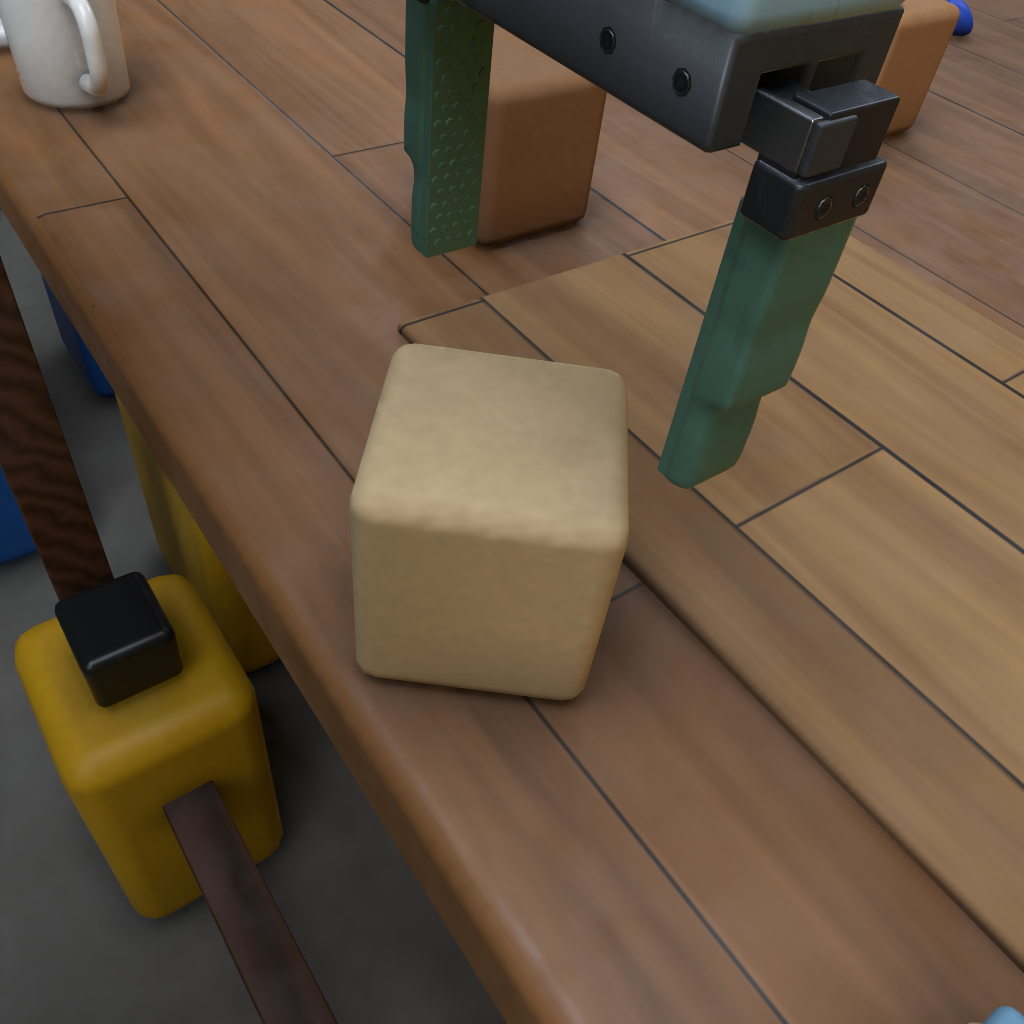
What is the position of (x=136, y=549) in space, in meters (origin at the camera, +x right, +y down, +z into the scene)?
(-0.584, 0.058, 1.379)

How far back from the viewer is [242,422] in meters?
0.388

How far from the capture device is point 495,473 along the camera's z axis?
0.253 metres

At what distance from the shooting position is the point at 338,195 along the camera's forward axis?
533 mm

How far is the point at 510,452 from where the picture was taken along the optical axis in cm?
25.9

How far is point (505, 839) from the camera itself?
272 mm

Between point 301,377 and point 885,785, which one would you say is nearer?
point 885,785

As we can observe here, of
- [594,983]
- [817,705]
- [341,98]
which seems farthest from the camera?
[341,98]

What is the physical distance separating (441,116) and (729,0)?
12.7 cm

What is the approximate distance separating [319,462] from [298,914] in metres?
0.840

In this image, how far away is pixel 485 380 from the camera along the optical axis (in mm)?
281

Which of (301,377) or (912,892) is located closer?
(912,892)

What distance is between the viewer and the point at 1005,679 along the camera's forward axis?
0.328 meters

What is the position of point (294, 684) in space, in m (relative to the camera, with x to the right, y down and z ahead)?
(-0.305, 0.242, 1.245)

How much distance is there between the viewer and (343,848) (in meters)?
1.094

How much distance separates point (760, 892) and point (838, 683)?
0.085 meters

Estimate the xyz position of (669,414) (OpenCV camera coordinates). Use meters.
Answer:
(0.074, -0.046, 0.414)

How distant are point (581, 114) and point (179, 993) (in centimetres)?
97.3

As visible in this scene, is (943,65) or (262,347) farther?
(943,65)

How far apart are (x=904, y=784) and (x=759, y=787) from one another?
0.158 ft

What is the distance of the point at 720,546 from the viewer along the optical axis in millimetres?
359

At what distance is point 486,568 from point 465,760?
74 millimetres

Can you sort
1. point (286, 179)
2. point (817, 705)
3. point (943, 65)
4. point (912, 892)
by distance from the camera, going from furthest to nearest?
point (943, 65)
point (286, 179)
point (817, 705)
point (912, 892)
